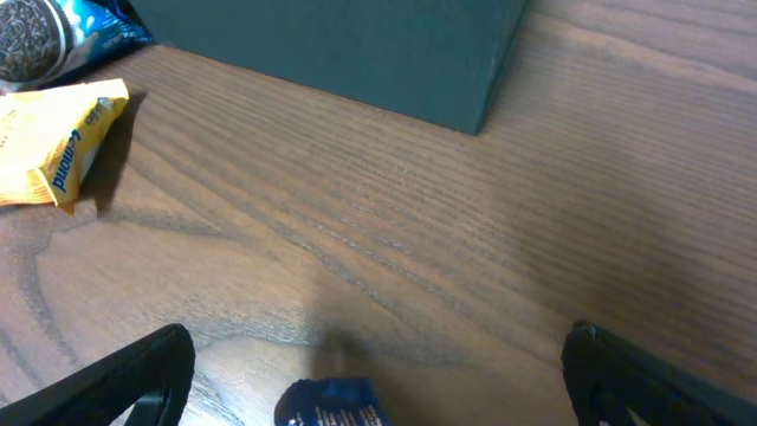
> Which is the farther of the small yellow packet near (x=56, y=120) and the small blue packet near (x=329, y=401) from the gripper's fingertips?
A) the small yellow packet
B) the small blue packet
A
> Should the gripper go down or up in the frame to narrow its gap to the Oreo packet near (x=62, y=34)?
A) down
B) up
B
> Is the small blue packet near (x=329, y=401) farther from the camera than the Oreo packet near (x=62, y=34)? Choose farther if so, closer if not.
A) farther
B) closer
B
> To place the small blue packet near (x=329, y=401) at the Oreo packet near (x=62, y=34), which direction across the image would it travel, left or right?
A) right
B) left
B
